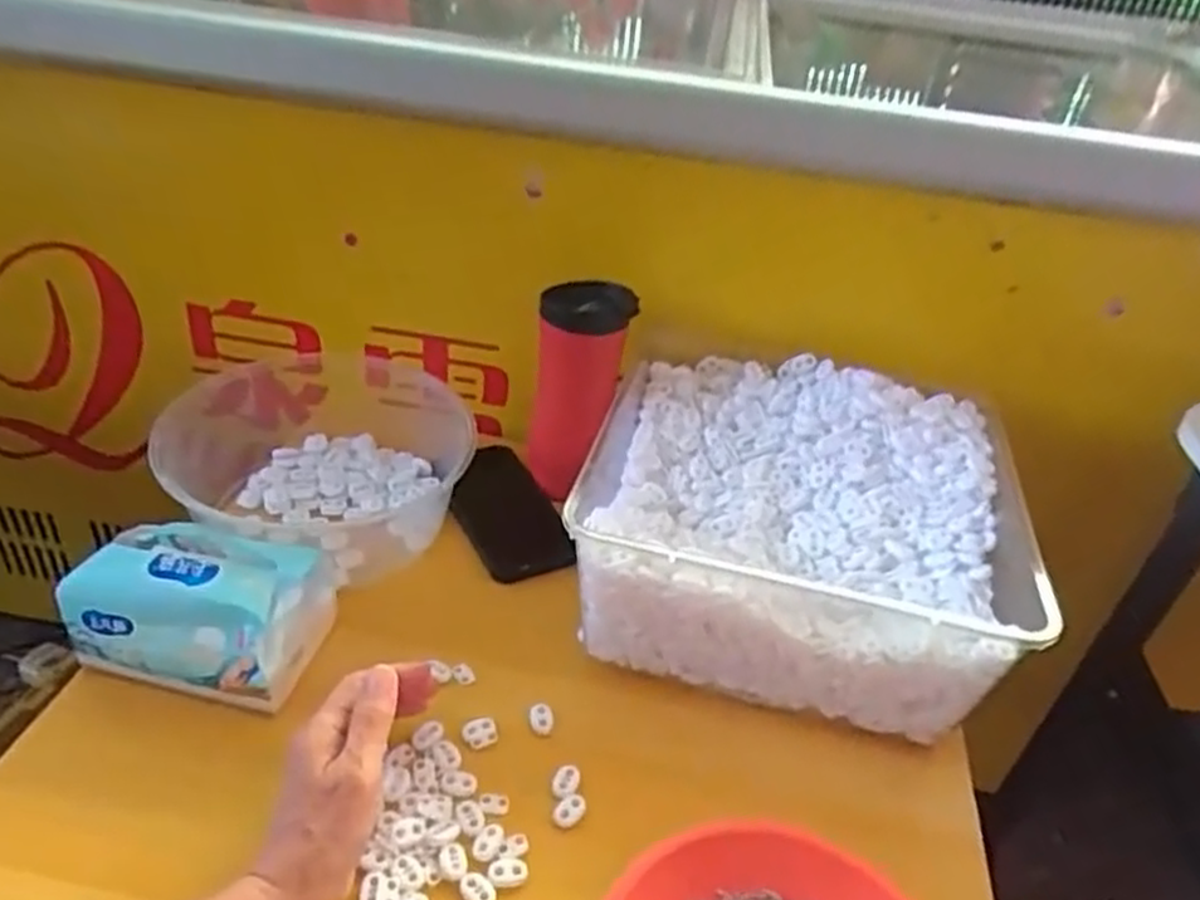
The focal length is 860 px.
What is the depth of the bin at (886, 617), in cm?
66.2
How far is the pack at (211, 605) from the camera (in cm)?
58.2
